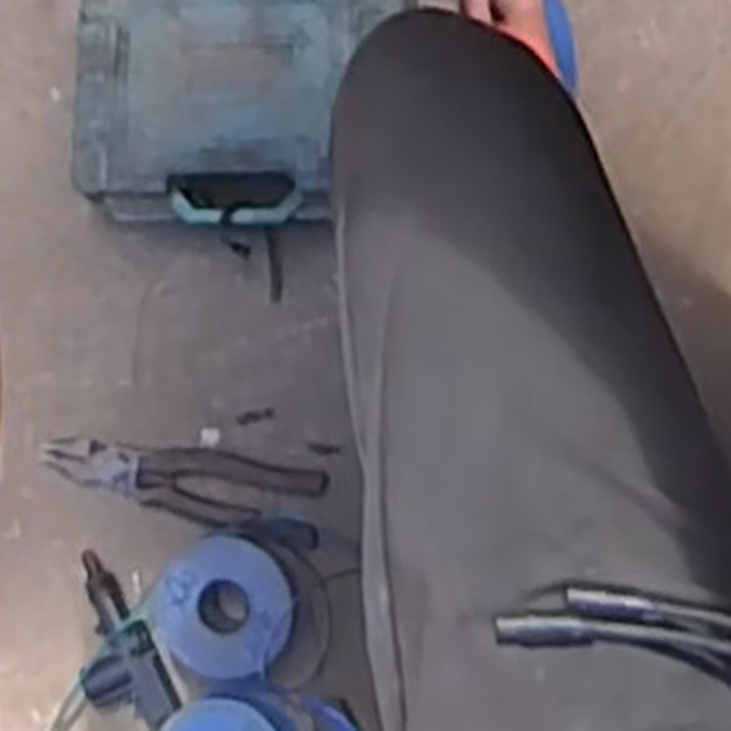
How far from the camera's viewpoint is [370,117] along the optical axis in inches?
20.77

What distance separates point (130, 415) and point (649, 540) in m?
0.62

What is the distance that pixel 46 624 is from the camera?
1.07 m

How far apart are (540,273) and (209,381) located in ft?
1.86

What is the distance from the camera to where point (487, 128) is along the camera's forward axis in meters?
0.52

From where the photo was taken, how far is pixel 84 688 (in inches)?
41.09

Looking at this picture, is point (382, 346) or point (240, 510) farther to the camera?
point (240, 510)

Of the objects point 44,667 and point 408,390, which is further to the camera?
point 44,667

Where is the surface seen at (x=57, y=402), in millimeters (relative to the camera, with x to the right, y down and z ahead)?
(-232, 28, 1071)

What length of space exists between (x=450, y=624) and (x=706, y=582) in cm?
9.2

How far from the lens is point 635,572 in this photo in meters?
0.50

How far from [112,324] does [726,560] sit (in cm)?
63.4

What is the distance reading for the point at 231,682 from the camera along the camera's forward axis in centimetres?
100.5

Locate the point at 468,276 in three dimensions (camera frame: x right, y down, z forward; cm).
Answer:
(3.6, -3.1, 49.9)

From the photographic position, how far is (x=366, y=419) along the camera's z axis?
1.741 ft

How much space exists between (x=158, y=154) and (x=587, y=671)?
592mm

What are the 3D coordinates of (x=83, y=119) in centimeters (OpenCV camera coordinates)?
(-19.9, -17.3, 100.2)

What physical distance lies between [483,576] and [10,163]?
691 mm

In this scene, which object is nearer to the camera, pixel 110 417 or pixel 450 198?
pixel 450 198

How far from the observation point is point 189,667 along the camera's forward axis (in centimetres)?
100.1

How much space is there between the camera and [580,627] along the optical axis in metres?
0.49
